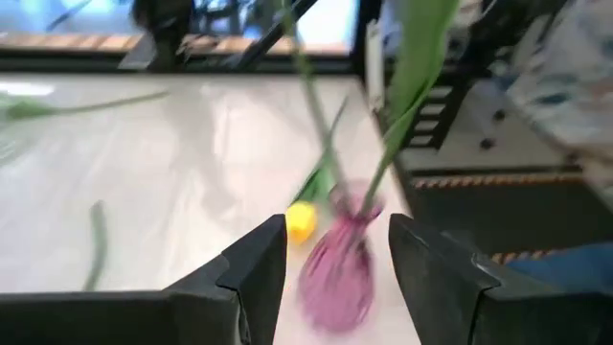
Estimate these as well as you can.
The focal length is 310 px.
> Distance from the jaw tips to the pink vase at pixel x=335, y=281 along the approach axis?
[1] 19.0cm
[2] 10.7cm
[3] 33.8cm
2
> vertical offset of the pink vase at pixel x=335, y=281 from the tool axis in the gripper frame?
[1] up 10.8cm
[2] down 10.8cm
2
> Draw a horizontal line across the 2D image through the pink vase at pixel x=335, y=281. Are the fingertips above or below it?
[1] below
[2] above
2
